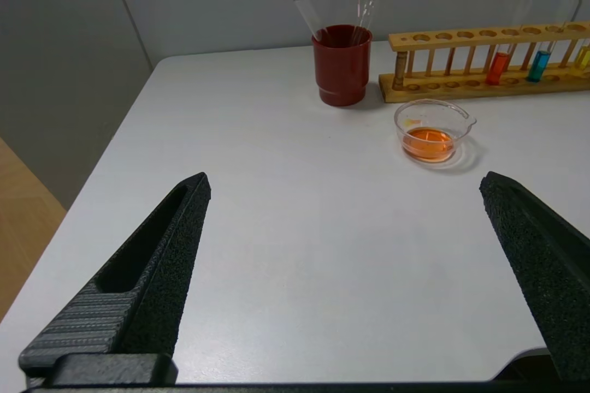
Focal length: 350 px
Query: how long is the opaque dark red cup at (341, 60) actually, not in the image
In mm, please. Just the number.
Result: 115
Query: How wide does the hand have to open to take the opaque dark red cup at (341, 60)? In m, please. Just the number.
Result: 0.074
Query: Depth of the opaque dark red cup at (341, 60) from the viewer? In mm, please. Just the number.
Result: 462
